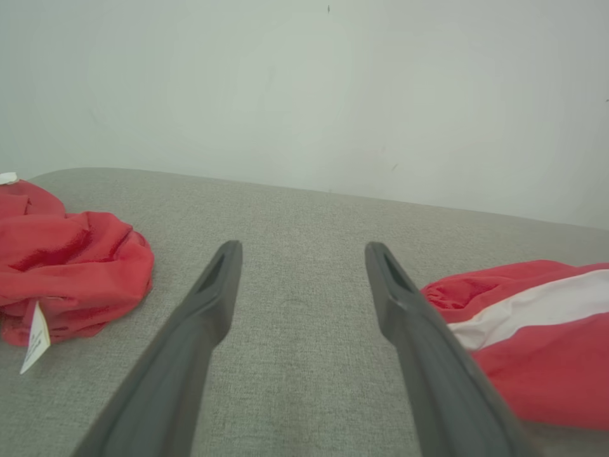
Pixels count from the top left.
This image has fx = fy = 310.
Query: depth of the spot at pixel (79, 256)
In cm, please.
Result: ~23.2 cm
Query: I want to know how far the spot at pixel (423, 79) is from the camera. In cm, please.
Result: ~57.0 cm
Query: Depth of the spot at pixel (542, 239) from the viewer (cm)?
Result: ~41.5 cm
